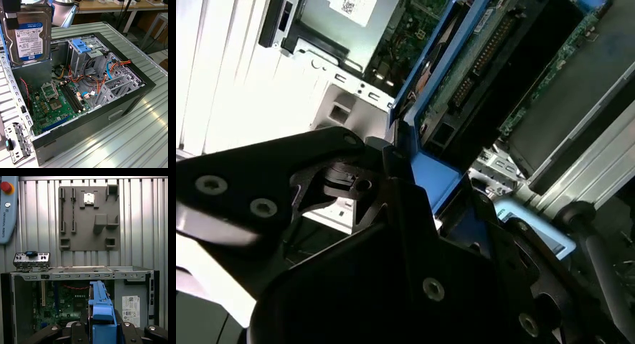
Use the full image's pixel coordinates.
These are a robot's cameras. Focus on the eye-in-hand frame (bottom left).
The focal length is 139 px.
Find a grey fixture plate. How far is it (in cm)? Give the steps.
Pixel: (88, 218)
Edges: (88, 186), (89, 250)
Apparent size = √((89 - 88)² + (250 - 186)²) = 64 px
Actual size ≈ 21.6 cm
Depth = focal length · actual size / apparent size = 139 · 21.6 / 64 = 46.9 cm
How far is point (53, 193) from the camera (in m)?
0.47
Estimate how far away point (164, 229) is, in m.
0.48
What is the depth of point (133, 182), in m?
0.48
